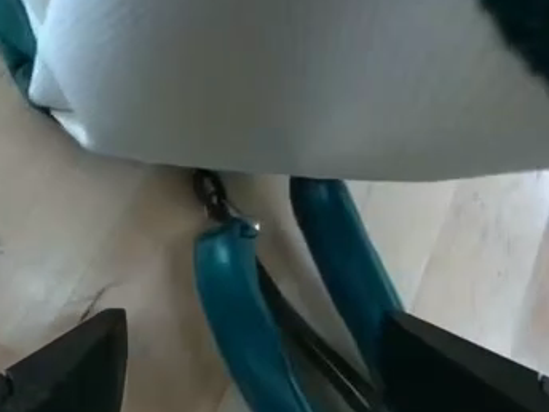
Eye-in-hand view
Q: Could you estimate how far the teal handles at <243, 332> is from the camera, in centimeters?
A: It's about 11.0 cm away.
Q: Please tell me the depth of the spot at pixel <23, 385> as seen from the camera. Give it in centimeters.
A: Its depth is about 6.5 cm.
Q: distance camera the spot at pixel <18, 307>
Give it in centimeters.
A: It's roughly 9.4 cm from the lens.
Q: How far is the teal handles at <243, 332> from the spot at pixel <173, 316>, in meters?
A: Straight line: 0.016 m.
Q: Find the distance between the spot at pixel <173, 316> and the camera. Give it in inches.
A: About 4.4 in.
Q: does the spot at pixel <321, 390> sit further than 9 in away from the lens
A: no
